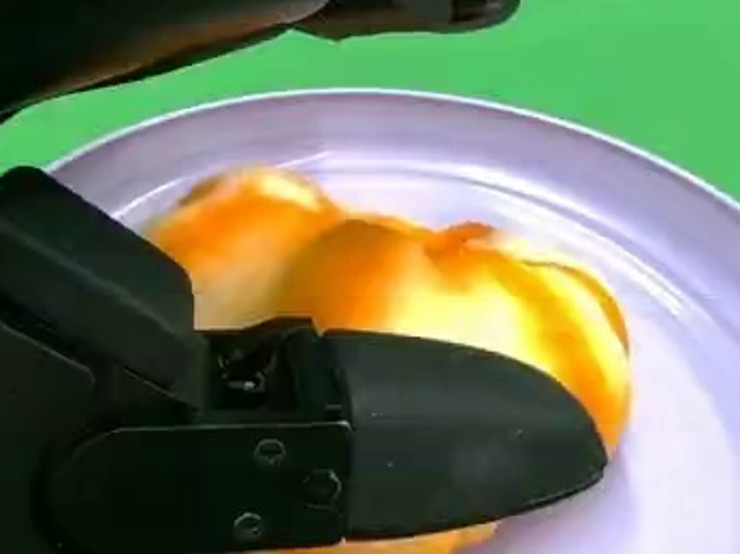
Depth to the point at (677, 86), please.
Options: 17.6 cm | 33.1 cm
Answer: 33.1 cm
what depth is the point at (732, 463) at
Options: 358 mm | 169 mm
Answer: 169 mm
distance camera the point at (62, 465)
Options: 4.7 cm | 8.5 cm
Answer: 8.5 cm
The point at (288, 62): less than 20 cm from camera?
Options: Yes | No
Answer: No
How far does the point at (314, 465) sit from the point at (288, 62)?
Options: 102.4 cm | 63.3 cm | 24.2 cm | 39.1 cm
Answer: 24.2 cm
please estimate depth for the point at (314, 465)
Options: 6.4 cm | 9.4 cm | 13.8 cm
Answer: 9.4 cm
